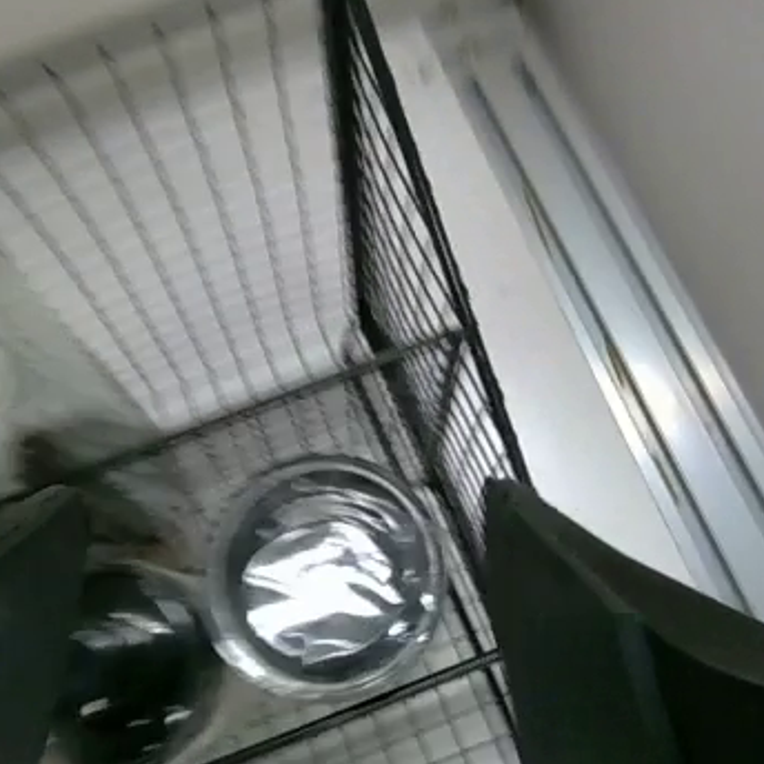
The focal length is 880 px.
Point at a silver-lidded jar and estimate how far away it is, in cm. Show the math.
Pixel: (325, 582)
Endpoints: (326, 456), (326, 696)
Apparent span = 696 - 456 = 240 px
Real span ~ 5.9 cm
Distance = focal length * real span / apparent span = 880 * 5.9 / 240 = 21.6 cm
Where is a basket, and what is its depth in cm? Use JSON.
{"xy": [198, 176], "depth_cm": 46.7}
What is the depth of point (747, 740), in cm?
6.1
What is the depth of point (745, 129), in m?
0.38
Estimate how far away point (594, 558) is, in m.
0.11
